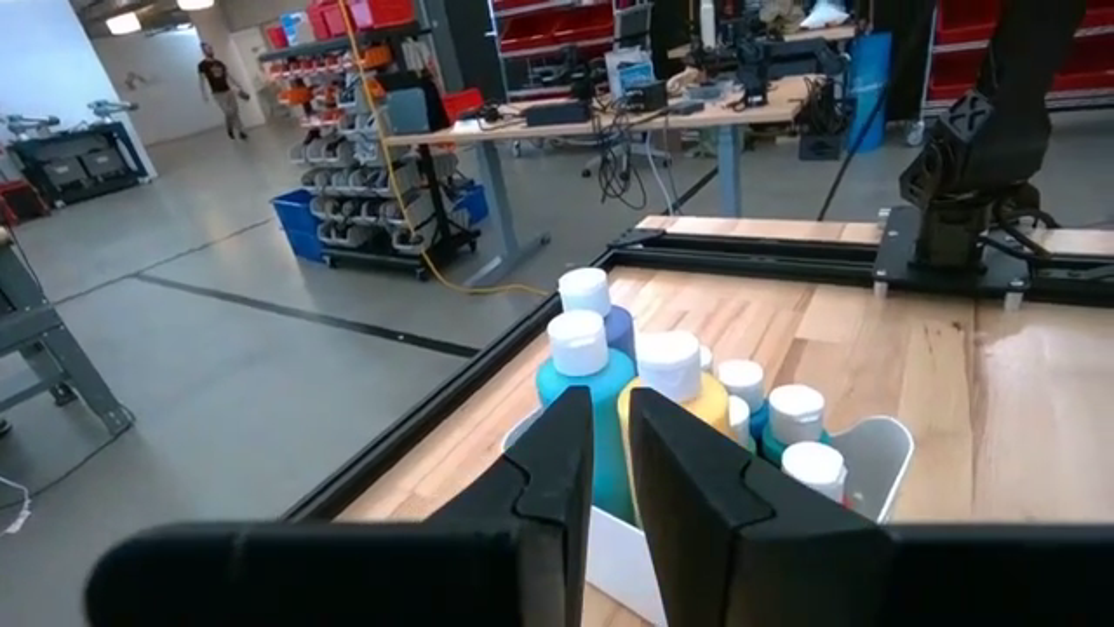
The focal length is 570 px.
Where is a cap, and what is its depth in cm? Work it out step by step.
Location: (667, 350)
Edges: (639, 369), (698, 365)
Span in the image = √((698 − 639)² + (369 − 365)²) = 59 px
Actual span ≈ 2.4 cm
Distance from the camera = focal length × actual span / span in the image = 570 × 2.4 / 59 = 23.2 cm
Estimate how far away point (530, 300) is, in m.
2.641
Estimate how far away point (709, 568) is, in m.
0.065
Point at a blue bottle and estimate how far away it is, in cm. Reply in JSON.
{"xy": [585, 364], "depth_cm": 26.8}
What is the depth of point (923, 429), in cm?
39.7
